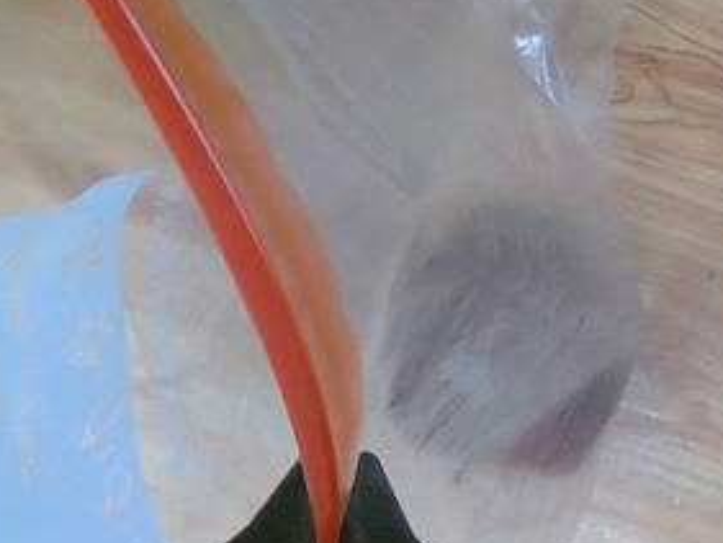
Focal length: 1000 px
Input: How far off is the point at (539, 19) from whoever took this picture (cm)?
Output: 36.2 centimeters.
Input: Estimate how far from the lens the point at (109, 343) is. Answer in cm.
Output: 37.5 centimeters.
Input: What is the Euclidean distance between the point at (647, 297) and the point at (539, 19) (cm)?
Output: 10.6 centimeters.
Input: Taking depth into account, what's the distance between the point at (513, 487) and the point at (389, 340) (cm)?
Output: 7.1 centimeters.
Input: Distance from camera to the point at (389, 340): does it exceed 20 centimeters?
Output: Yes.
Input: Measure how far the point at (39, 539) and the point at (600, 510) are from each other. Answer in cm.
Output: 21.2 centimeters.
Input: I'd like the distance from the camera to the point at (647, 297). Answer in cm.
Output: 35.9 centimeters.
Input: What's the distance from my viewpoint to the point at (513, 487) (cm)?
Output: 36.5 centimeters.
